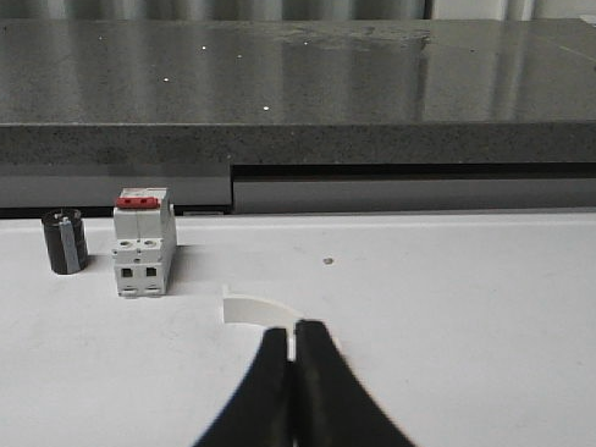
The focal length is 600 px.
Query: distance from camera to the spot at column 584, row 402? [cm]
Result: 36.7 cm
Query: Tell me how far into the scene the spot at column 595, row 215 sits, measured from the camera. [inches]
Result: 23.0 in
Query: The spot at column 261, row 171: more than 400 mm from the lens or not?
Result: Yep
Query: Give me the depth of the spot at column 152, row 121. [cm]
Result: 53.1 cm
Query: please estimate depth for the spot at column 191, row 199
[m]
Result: 0.568 m
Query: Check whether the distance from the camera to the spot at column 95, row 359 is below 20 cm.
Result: Nope
